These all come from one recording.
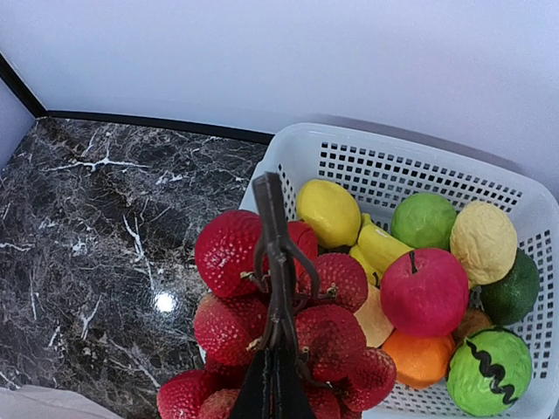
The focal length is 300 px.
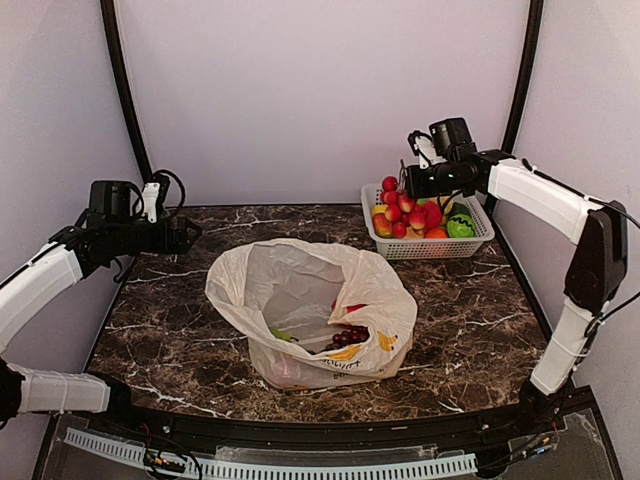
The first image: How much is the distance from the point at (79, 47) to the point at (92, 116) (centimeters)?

18.2

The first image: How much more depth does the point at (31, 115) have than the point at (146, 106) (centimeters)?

10.2

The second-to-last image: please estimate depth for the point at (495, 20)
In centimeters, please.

18.8

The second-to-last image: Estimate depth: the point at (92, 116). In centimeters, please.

54.3

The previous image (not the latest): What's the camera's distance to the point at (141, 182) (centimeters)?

43.3

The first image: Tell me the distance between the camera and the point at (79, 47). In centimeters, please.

38.9

